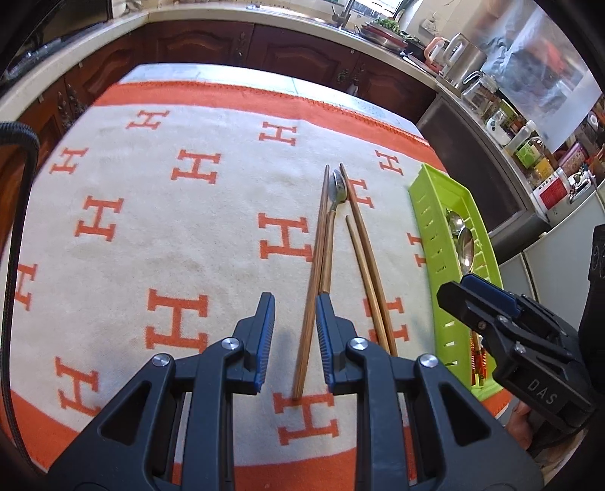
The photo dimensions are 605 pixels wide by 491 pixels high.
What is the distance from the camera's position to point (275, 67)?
0.623m

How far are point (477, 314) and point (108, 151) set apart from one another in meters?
0.356

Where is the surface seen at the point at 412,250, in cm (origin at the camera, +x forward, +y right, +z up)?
(24.6, 13.5, -1.6)

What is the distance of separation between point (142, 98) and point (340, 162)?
12.16 inches

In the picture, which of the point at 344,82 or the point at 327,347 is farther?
the point at 344,82

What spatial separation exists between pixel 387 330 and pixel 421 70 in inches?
41.80

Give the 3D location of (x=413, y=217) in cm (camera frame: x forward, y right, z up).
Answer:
(27.8, 15.3, 2.5)

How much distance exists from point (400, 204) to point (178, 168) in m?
0.267

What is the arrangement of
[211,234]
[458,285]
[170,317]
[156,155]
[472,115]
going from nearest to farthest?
[458,285], [170,317], [211,234], [156,155], [472,115]

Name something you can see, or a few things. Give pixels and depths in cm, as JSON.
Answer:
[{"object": "brown wooden chopstick", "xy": [312, 283], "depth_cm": 18.5}, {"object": "wooden handle", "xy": [329, 226], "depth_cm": 21.8}, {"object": "lime-green plastic cutlery tray", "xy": [430, 226], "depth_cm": 24.5}]

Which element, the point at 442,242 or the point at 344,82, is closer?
the point at 442,242

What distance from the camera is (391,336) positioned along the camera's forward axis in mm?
180

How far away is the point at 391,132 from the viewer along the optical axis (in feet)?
1.307

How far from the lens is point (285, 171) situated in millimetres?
244

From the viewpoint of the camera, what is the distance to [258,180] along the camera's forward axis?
0.738 feet

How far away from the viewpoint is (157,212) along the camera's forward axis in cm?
17.5

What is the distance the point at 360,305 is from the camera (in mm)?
191

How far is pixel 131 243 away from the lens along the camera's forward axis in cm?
15.4
